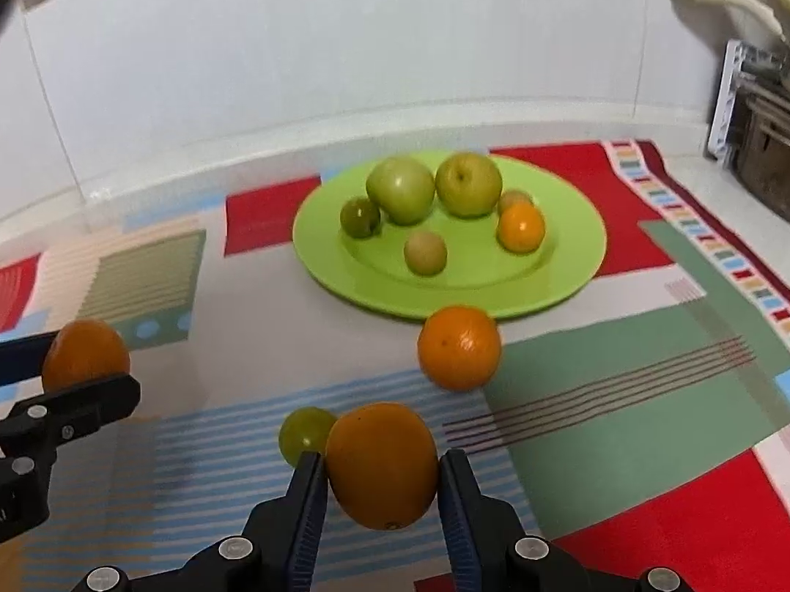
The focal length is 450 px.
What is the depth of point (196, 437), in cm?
21.2
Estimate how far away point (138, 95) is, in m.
0.304
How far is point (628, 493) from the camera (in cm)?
17.1
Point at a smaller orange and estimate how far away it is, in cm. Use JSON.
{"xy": [458, 344], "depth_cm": 20.0}
